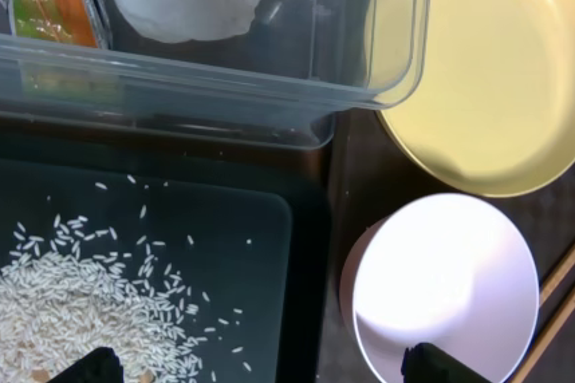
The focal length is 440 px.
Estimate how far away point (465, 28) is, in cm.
30.0
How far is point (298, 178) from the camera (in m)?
0.261
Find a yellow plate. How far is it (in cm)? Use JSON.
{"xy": [492, 125], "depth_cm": 30.3}
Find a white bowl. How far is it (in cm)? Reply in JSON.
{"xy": [445, 285], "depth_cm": 28.8}
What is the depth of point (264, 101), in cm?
18.9
